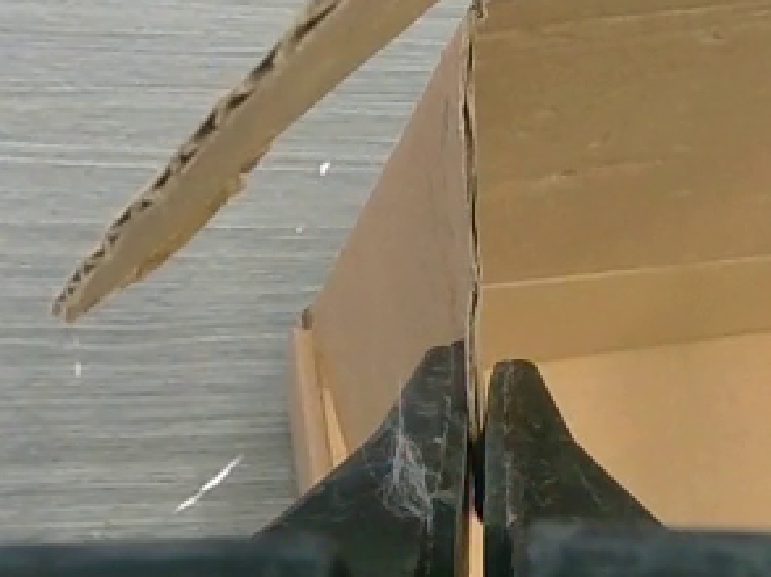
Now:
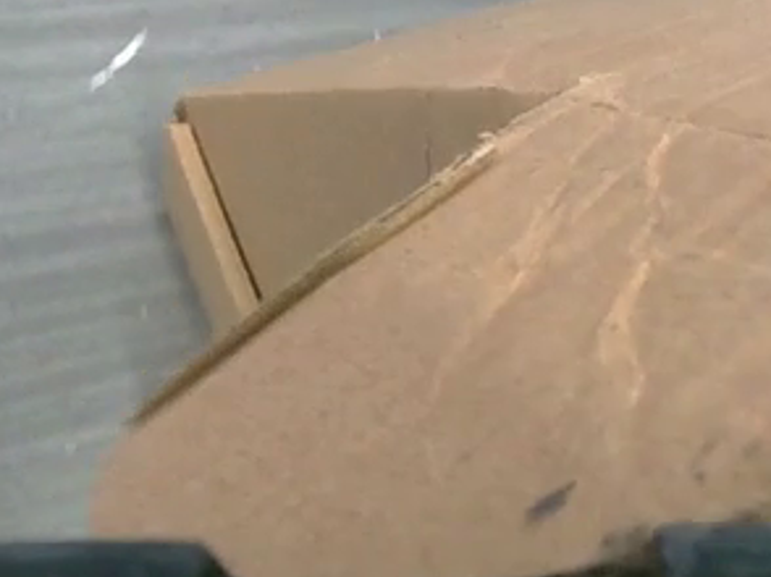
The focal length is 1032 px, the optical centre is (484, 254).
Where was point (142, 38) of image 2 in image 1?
[239, 460]
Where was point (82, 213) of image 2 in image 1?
out of view
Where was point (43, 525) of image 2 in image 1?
out of view
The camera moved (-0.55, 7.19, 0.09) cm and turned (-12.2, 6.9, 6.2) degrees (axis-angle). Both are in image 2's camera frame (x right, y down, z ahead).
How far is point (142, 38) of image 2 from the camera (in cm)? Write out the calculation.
Same point in image 1: (239, 460)
Lens distortion: small
Corrected for the turn = (239, 460) rotated by (12.2, -6.9, -6.2) degrees = (123, 273)
Disparity in y = 273 − 38 = 235 px
Pixels from centre = 273 − 254 = 19 px
Depth = (focal length × move down − pixels from centre × move ahead) ÷ disparity = (1032 × 7.19 − 19 × 0.09) ÷ 235 = (7420.08 − 1.71) ÷ 235 = 7418.37 ÷ 235 = 31.6 cm
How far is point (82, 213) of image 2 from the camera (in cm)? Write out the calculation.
Same point in image 1: out of view, so can't triangulate
Depth by eye ≈ 29.8 cm
